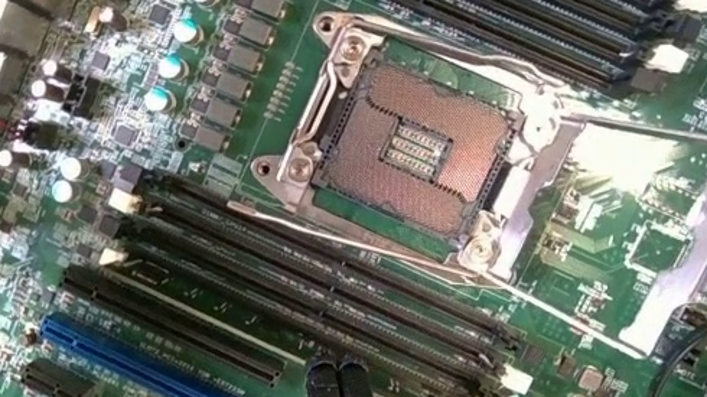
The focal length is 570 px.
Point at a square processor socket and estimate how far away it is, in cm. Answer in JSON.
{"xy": [416, 149], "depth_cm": 20.4}
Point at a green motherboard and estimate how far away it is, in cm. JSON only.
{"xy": [618, 217], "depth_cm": 19.9}
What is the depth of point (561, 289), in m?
0.20
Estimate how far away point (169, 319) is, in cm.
20.8
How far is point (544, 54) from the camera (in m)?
0.19
